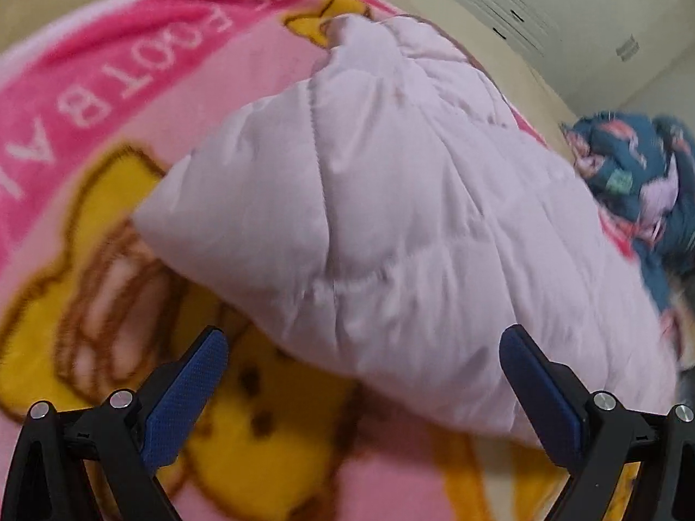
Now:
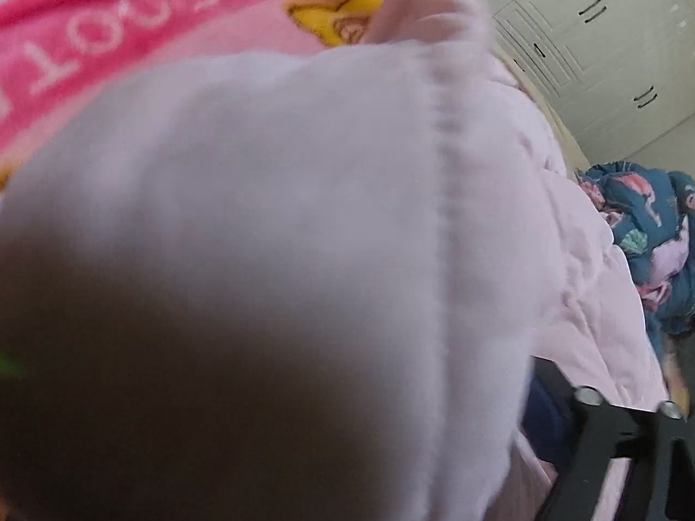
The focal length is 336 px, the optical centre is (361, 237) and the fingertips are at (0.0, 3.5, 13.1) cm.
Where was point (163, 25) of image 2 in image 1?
[200, 46]
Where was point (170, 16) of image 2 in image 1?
[203, 38]
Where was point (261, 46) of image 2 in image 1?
[273, 53]
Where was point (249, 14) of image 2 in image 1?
[258, 30]
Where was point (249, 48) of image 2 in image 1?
[265, 56]
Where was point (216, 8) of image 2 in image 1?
[233, 29]
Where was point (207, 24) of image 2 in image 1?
[231, 41]
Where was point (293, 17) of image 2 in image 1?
[289, 27]
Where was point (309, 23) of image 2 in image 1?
[302, 30]
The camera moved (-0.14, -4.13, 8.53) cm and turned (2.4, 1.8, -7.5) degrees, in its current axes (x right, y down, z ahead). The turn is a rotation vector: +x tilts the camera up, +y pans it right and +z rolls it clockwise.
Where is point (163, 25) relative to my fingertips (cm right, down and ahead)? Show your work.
Same point in image 1: (200, 46)
Lens distortion: too large to triangulate
Depth ≈ 15.3 cm
Right of the camera ≈ -12.6 cm
Down from the camera ≈ -13.5 cm
Offset = (right, down, depth) − fingertips = (-12.6, -13.5, 15.3) − (0.0, 3.5, 13.1) = (-12.6, -17.0, 2.2) cm
Between the fingers? no
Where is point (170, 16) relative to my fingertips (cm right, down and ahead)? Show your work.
Same point in image 1: (203, 38)
Lens distortion: too large to triangulate
Depth ≈ 15.8 cm
Right of the camera ≈ -12.6 cm
Down from the camera ≈ -14.6 cm
Offset = (right, down, depth) − fingertips = (-12.6, -14.6, 15.8) − (0.0, 3.5, 13.1) = (-12.6, -18.1, 2.7) cm
Between the fingers? no
